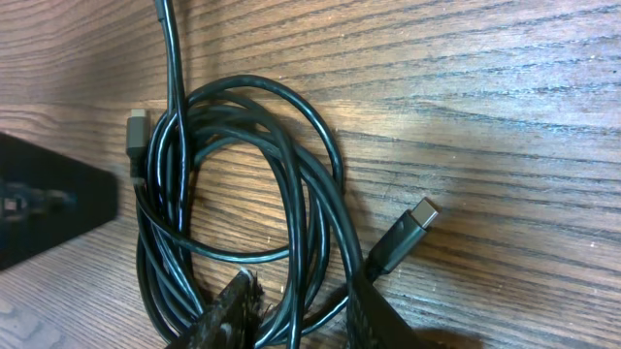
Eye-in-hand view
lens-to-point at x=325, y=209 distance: 119 millimetres
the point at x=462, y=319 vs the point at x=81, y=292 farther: The point at x=81, y=292
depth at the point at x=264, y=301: 146 millimetres
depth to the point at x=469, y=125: 109 millimetres
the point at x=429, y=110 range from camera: 115 millimetres
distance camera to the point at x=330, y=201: 117 millimetres
